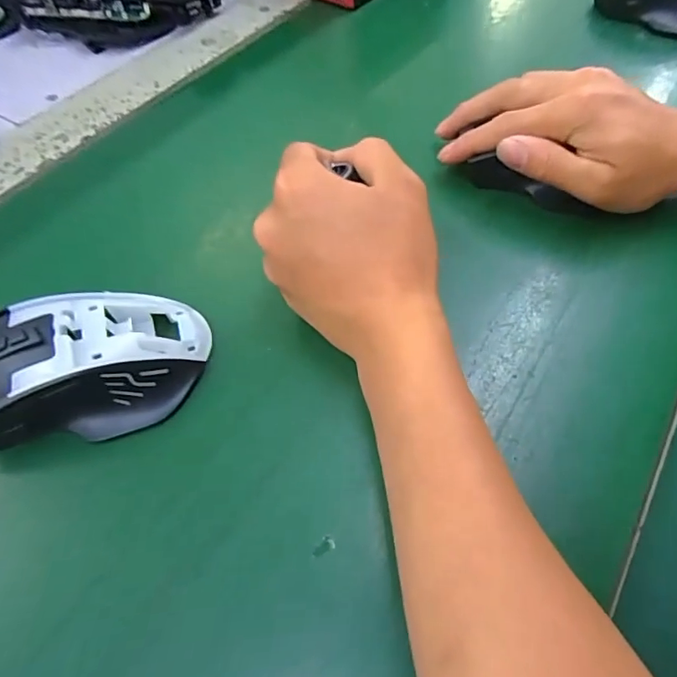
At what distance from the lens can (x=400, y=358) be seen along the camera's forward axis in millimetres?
193

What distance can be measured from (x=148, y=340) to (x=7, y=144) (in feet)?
0.757

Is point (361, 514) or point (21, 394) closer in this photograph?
point (21, 394)

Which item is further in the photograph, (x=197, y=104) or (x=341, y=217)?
(x=197, y=104)

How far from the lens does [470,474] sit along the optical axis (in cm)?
15.3

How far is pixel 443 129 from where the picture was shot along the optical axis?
34.0cm

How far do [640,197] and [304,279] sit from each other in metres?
0.206

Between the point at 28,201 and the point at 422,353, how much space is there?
28.0 centimetres

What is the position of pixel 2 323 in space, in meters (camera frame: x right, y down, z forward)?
(-0.147, -0.004, 0.247)

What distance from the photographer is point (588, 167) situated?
0.271 m

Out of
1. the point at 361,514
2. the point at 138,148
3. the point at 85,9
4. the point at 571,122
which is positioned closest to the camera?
the point at 571,122

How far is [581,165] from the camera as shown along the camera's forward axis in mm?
273

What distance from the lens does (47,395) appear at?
22.2cm

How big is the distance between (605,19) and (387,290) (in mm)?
425

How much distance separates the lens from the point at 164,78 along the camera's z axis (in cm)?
41.6

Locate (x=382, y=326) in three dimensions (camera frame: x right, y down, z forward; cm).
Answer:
(2.0, -0.4, 20.3)

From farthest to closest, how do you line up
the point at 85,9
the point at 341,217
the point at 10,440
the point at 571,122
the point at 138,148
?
the point at 85,9 > the point at 138,148 > the point at 571,122 > the point at 10,440 > the point at 341,217

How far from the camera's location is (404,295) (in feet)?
0.680

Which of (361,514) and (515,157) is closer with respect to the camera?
(515,157)

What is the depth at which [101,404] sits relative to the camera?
0.772 ft

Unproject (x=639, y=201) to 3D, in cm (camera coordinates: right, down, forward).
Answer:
(18.0, -8.1, 27.7)

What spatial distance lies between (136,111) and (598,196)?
321mm

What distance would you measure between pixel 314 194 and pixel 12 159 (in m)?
0.253
